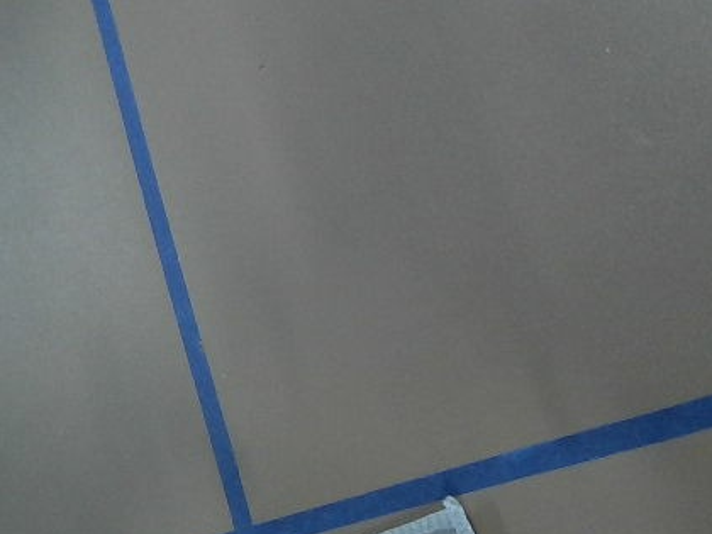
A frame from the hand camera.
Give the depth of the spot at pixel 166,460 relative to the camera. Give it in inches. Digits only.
13.8
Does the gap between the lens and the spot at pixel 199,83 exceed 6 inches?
Yes.
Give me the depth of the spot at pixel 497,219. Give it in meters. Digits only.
0.284
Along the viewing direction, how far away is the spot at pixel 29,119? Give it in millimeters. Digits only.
408
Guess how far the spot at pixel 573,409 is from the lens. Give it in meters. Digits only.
0.266
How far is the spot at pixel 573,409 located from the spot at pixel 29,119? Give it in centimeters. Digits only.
30.7
